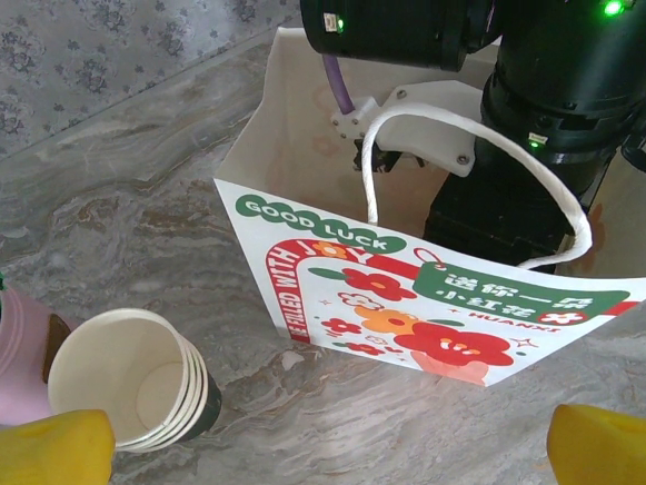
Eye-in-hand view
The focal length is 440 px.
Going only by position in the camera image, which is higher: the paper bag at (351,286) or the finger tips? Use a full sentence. In the camera image, the paper bag at (351,286) appears higher than the finger tips.
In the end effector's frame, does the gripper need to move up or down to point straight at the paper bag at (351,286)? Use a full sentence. For pointing at the paper bag at (351,286), the required vertical shift in the gripper frame is down.
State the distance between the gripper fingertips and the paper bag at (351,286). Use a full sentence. The distance separating the paper bag from the fingertips is 18.4cm.
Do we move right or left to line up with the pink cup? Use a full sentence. Relative to my fingers, the pink cup is on my left.
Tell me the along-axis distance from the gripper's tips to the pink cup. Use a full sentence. The forward distance from the fingertips along the approach axis to the pink cup is 17.3cm.
